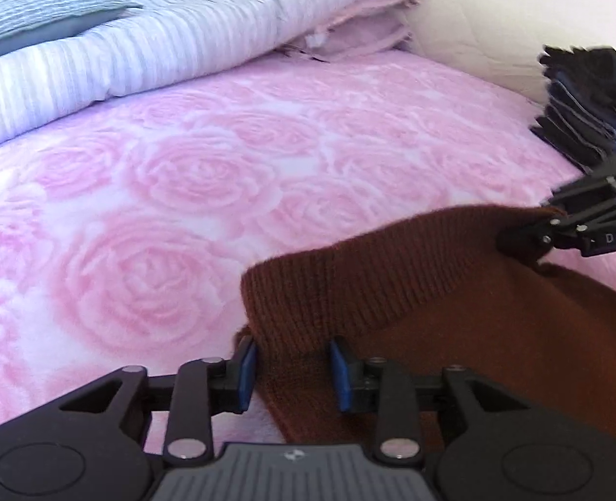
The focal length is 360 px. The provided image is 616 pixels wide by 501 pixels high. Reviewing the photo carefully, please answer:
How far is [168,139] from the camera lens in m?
0.346

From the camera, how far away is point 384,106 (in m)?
0.509

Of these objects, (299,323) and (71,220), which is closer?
(299,323)

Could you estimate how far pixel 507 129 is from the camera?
0.548 meters

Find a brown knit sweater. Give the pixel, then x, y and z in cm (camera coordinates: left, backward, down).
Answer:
(519,360), at (-12.0, -17.3, 6.1)

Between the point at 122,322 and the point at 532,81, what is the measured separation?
1.025 meters

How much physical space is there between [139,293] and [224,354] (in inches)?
2.65

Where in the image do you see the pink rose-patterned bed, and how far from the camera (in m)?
(154, 218), 0.252 m

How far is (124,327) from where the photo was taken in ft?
0.593

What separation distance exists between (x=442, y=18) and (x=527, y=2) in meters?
0.284

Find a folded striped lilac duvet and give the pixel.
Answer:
(154, 43)

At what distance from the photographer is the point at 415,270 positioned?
7.34 inches

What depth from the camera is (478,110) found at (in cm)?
59.5

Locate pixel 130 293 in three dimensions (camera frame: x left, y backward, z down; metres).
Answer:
(0.106, -0.198, 0.026)

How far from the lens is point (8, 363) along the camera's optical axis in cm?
14.4

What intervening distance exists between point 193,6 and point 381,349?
573 millimetres

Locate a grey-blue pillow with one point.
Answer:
(9, 24)

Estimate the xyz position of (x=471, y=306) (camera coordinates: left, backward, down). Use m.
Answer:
(-0.096, -0.197, 0.032)

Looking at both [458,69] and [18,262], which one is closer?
[18,262]

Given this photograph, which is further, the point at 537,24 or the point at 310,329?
the point at 537,24

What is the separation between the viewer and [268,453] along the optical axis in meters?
0.059
